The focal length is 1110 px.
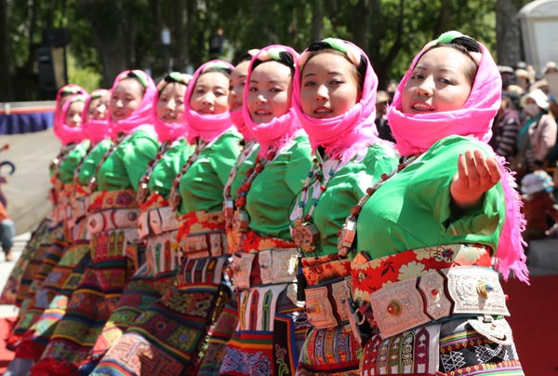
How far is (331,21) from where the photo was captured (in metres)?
23.2

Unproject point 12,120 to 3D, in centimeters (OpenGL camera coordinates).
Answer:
(-390, 99, -1627)

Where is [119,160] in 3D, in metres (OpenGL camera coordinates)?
(-1.07, 0.18, -7.46)

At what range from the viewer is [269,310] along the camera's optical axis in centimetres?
503

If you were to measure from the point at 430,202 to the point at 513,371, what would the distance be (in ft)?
1.90

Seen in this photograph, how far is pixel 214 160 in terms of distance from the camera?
6090 millimetres

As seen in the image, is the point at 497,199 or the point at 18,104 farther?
the point at 18,104

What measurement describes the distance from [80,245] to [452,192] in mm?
5198

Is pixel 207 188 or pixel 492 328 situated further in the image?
pixel 207 188

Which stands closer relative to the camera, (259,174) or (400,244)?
(400,244)

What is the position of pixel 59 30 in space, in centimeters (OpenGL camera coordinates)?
(-398, 287, -2020)

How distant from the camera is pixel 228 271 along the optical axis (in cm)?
573

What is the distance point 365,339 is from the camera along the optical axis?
12.3 feet

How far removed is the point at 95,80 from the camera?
5362 cm

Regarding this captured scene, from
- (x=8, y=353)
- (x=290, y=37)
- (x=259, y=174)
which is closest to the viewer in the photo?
(x=259, y=174)

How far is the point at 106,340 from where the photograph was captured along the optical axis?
652 cm

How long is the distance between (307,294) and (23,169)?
12649 millimetres

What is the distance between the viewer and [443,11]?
97.4 feet

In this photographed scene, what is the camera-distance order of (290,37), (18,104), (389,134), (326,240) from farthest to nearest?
(290,37)
(18,104)
(389,134)
(326,240)

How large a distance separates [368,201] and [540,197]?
7370 millimetres

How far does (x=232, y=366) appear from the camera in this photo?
16.7 feet

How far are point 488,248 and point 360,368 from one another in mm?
594

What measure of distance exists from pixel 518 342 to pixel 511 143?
462 cm
